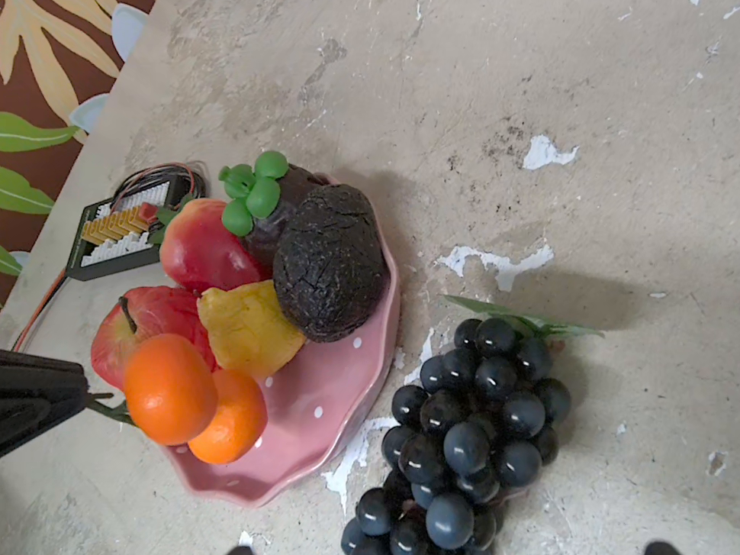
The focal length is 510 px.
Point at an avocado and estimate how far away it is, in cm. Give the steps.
Pixel: (331, 273)
Edges: (273, 277), (381, 251)
Apparent size = sqrt((381 - 273)^2 + (277 - 251)^2) = 111 px
Real size: about 5.8 cm
Distance = focal length * real size / apparent size = 510 * 5.8 / 111 = 26.6 cm
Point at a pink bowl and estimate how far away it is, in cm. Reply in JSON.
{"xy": [320, 394], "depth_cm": 29.9}
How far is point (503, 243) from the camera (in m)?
0.285
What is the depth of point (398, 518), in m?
0.216
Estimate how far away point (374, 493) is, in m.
0.219
